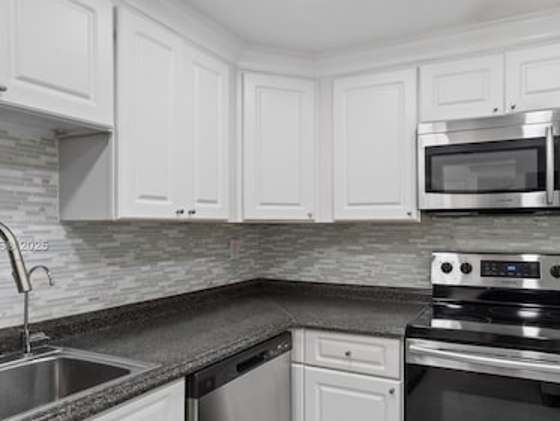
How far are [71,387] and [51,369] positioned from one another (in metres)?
0.09

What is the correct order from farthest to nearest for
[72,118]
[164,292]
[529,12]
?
1. [164,292]
2. [529,12]
3. [72,118]

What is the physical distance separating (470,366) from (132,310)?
148 cm

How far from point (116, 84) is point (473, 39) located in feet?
5.05

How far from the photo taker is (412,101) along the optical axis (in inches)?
82.2

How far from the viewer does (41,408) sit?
1043 mm

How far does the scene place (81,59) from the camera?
1.57m

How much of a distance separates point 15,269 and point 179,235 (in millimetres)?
1033

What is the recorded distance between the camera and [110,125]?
165 cm

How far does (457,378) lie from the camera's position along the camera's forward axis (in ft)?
5.06

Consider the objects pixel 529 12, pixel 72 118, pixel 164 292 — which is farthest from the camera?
pixel 164 292

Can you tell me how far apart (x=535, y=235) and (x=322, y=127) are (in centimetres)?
124

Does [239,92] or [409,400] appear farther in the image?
[239,92]

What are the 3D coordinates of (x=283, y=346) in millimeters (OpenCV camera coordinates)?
(20, 597, 1835)

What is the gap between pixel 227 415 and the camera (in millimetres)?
1496

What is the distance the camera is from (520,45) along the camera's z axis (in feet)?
6.05

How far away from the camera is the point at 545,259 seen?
1.88m

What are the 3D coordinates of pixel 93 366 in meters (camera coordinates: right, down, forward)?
(-0.59, 0.51, 1.43)

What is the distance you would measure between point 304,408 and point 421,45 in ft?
5.93

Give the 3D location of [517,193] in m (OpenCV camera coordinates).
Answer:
(1.05, -0.08, 1.77)

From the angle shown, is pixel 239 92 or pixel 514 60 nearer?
pixel 514 60

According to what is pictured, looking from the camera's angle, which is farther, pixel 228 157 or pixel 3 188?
pixel 228 157

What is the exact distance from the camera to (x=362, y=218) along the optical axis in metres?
2.18
